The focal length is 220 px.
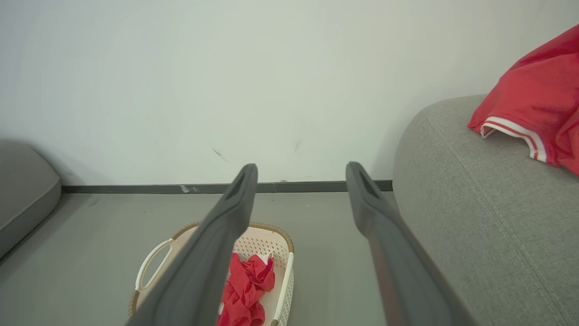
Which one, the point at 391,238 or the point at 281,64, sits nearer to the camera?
the point at 391,238

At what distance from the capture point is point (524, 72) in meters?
0.25

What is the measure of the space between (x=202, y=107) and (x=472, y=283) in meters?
0.65

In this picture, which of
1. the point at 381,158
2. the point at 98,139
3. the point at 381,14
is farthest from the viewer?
the point at 98,139

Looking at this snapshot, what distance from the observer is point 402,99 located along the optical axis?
1.697 ft

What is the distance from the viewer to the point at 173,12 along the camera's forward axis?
481 mm

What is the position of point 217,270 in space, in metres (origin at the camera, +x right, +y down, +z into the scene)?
(-0.022, 0.034, 0.069)

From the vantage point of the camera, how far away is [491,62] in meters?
0.44

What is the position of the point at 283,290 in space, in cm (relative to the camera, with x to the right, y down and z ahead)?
(-0.9, 21.2, 36.1)

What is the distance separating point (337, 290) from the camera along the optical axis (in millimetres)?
512

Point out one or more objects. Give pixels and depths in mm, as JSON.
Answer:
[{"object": "basket", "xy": [271, 236], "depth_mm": 496}]

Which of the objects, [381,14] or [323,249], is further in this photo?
[323,249]

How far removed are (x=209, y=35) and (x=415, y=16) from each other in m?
0.43

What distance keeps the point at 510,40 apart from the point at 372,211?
1.882 feet

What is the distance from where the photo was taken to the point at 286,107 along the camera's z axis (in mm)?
581

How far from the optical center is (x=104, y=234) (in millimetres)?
758

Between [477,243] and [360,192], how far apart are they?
0.824ft

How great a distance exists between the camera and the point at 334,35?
461mm
